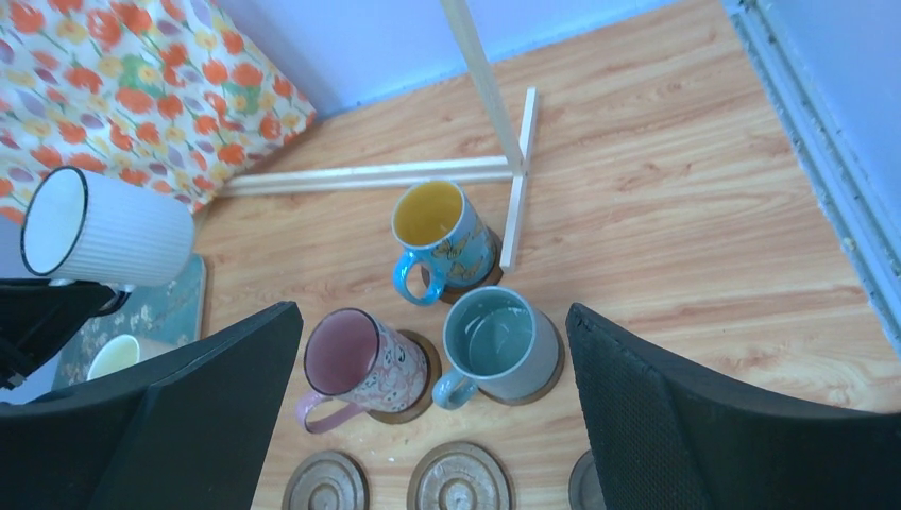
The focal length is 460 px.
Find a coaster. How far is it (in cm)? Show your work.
Location: (458, 480)
Endpoints: (411, 476), (507, 476)
Apparent size = 507 - 411 = 96 px
True size ≈ 10.3 cm
Depth = focal length · true size / apparent size = 460 · 10.3 / 96 = 49.4 cm
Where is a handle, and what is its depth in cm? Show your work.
Location: (452, 393)
Endpoints: (438, 405), (466, 377)
Apparent size = √((466 - 438)² + (405 - 377)²) = 40 px
True size ≈ 3.8 cm
Depth = focal length · true size / apparent size = 460 · 3.8 / 40 = 43.7 cm
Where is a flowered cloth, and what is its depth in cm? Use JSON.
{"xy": [148, 100], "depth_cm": 63.2}
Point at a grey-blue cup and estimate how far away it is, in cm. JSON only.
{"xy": [502, 350], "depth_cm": 50.2}
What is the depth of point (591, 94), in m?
0.62
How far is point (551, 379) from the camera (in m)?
0.47
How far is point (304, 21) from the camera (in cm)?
68.5
